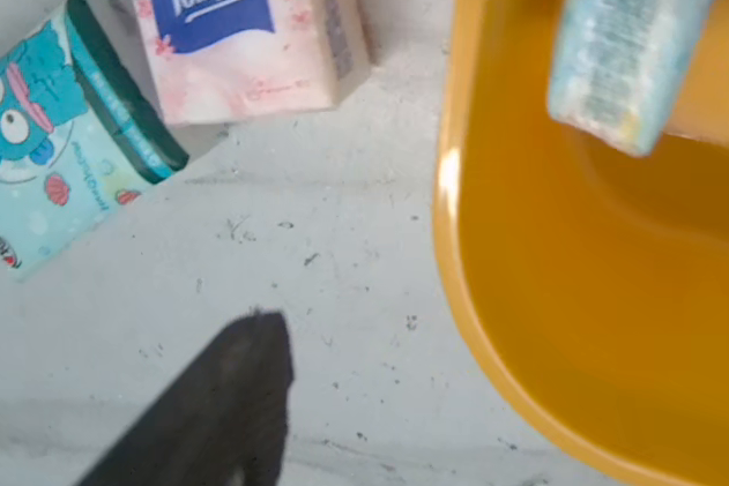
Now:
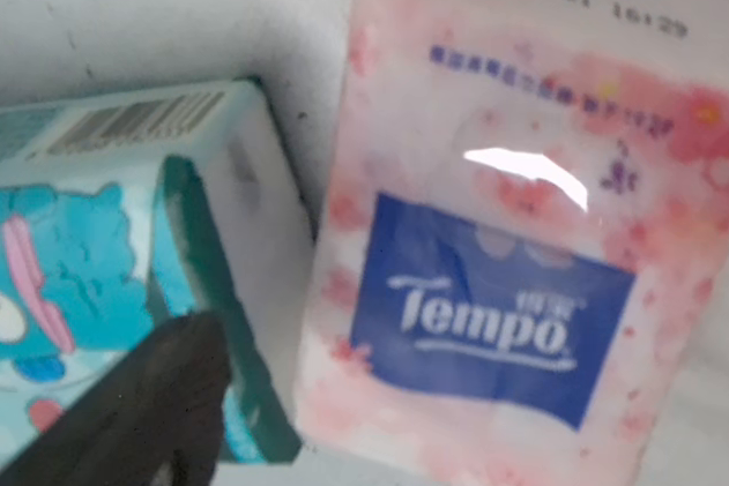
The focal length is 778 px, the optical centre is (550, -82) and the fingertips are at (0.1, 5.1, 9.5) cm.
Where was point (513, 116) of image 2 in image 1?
out of view
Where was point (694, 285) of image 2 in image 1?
out of view
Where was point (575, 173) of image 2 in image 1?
out of view
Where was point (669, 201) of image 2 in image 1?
out of view
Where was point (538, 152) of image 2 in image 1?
out of view
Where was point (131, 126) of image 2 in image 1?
[57, 3]
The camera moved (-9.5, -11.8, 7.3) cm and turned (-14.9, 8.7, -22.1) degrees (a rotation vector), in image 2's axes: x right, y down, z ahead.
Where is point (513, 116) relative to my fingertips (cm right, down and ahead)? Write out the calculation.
Match in image 1: out of view, so can't triangulate
Depth by eye ≈ 9.0 cm
Right of the camera ≈ -0.4 cm
Down from the camera ≈ 2.1 cm
Offset = (right, down, depth) − fingertips = (-0.4, 2.1, 9.0) − (0.1, 5.1, 9.5) = (-0.5, -3.0, -0.5) cm
Is that point where the fingertips would close? no
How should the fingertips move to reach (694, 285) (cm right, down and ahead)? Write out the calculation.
Match in image 1: out of view, so can't triangulate
Depth by eye ≈ 9.4 cm
Right of the camera ≈ 1.8 cm
Down from the camera ≈ 4.2 cm
Offset = (right, down, depth) − fingertips = (1.8, 4.2, 9.4) − (0.1, 5.1, 9.5) = (1.7, -0.9, -0.1) cm
Is that point where the fingertips would close? yes
